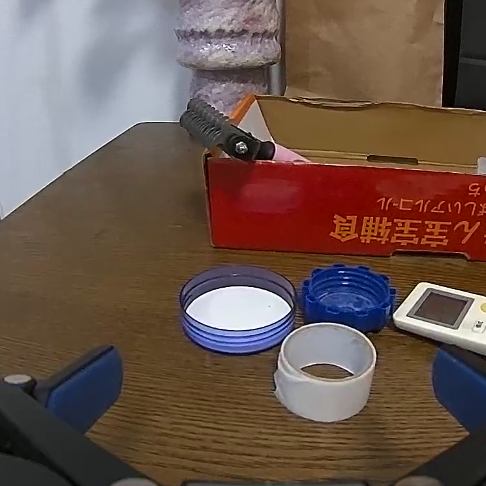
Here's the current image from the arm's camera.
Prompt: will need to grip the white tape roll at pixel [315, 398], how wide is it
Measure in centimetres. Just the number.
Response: 4.2

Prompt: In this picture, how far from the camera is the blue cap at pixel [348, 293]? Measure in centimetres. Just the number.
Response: 28.4

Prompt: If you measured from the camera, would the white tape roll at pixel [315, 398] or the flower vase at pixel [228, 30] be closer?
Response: white tape roll

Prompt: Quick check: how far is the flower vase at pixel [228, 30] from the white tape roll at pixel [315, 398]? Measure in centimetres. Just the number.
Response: 44.3

